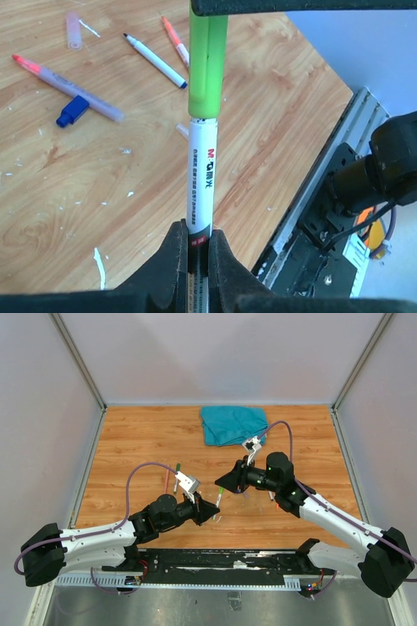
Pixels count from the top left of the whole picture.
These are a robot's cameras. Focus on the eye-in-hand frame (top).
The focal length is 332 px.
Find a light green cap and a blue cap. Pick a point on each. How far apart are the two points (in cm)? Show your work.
Light green cap: at (206, 63), depth ≈ 9.9 cm
Blue cap: at (71, 112), depth ≈ 28.2 cm
Offset in the image plane ≈ 11.7 cm
Depth offset = 28.2 - 9.9 = 18.3 cm
Total distance = √(offset in the image plane² + depth offset²) = √(11.7² + 18.3²) = 21.7 cm
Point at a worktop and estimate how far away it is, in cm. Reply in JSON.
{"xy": [28, 206], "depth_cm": 24.7}
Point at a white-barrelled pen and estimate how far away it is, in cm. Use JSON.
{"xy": [204, 181], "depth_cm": 11.8}
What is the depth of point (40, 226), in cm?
24.6
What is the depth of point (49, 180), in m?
0.262
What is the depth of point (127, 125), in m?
0.321
